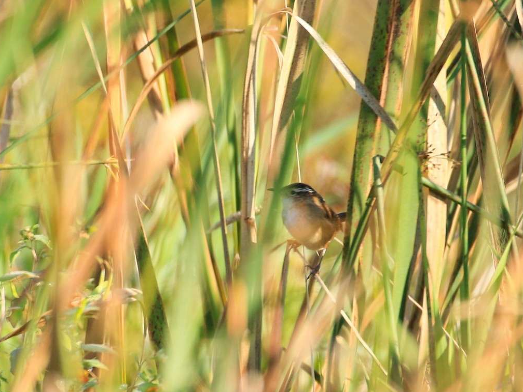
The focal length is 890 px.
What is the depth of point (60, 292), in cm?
53.7
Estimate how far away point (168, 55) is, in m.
0.732
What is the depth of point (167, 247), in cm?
80.7
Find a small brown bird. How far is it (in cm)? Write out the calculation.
Position in the image: (310, 219)
Edges: (289, 184), (327, 247)
Size in pixels = √((327 - 289)² + (247 - 184)²) = 74 px
Real size ≈ 7.8 cm
Depth = focal length · real size / size in pixels = 890 · 7.8 / 74 = 93.8 cm
